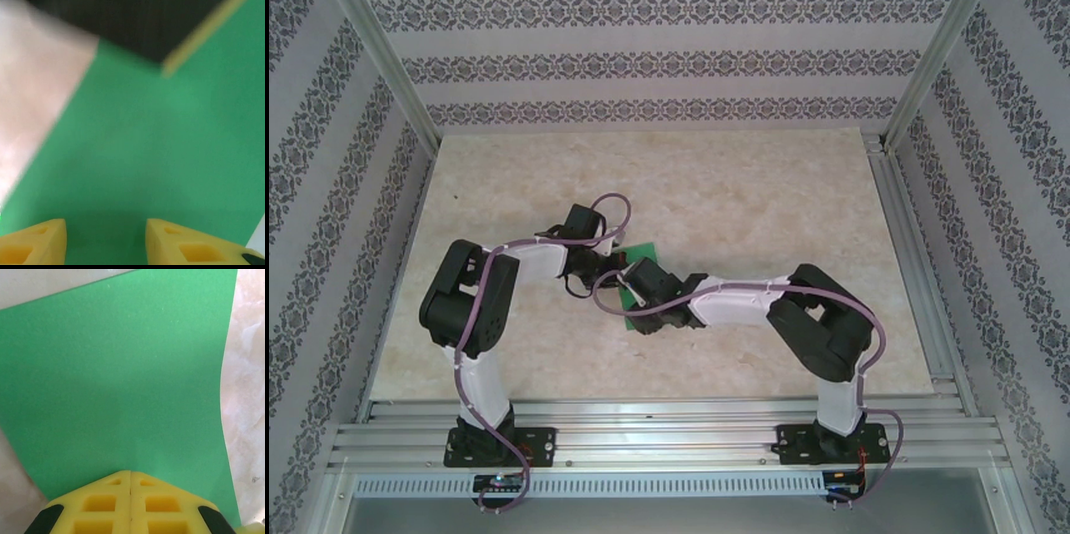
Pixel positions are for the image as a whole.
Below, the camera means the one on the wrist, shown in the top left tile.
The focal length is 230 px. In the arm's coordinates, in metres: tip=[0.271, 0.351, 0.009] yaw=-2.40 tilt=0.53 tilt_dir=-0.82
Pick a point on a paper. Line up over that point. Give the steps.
Paper: pixel (164, 164)
Where the gripper would land: (107, 226)
Error right in the image ≈ 0.024 m
Error up in the image ≈ 0.027 m
Image right, in the arm's axes = (cos(yaw), sin(yaw)) = (cos(-2.40), sin(-2.40)) = (-0.737, -0.675)
Image up, in the arm's axes = (-sin(yaw), cos(yaw)) = (0.675, -0.737)
Move = error right × image right + error up × image up = 0.024 × (-0.737, -0.675) + 0.027 × (0.675, -0.737) = (0.001, -0.036) m
Target = tip + move = (0.271, 0.351) + (0.001, -0.036) = (0.272, 0.315) m
Distance to move = √(0.001² + (-0.036)²) = 0.036 m
Lined up before the move (within 0.02 m)? 0.036 ≥ 0.02, so no
